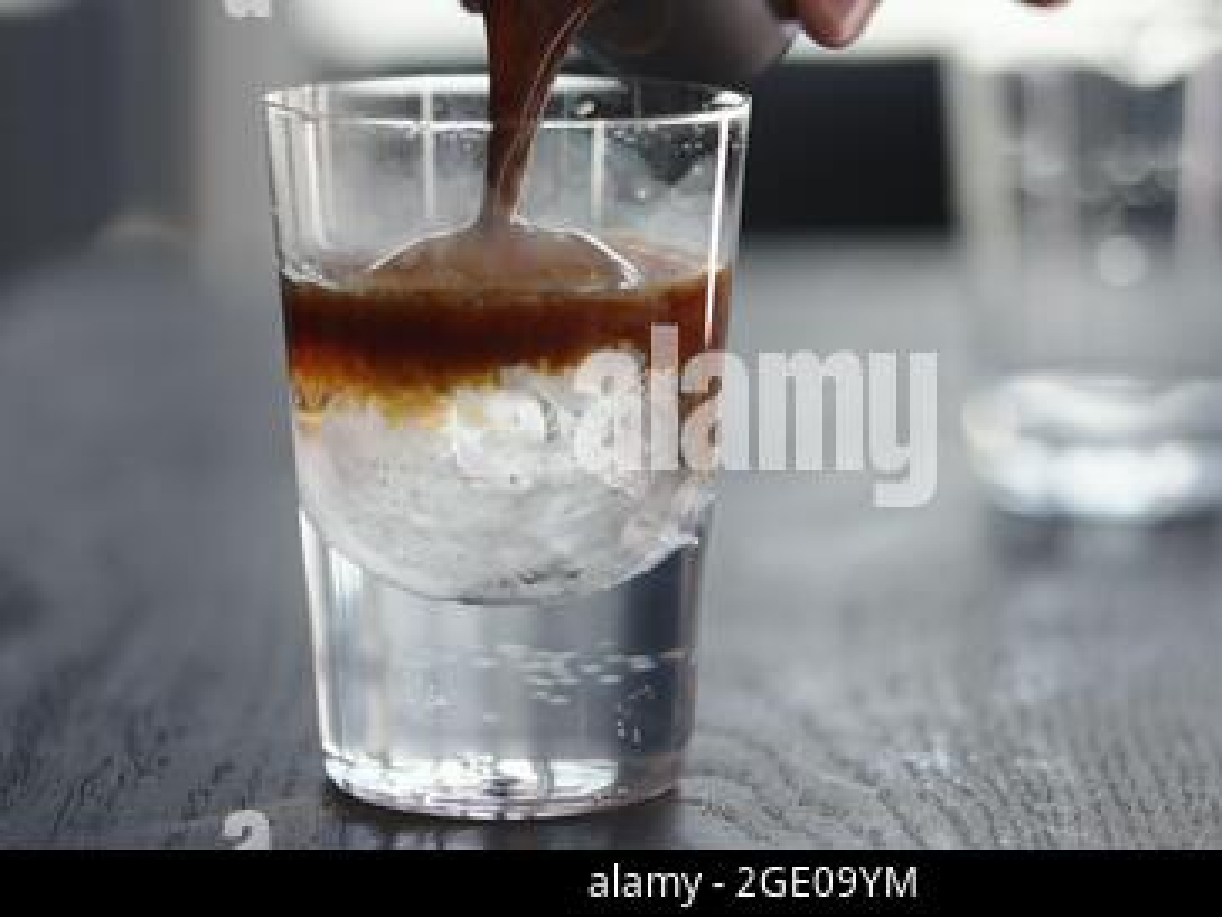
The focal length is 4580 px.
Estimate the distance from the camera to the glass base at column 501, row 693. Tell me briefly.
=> 714 millimetres.
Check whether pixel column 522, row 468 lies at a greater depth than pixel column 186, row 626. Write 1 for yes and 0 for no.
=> 0
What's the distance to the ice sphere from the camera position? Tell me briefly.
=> Maybe 700 millimetres.
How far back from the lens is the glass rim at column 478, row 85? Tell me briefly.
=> The depth is 736 millimetres.
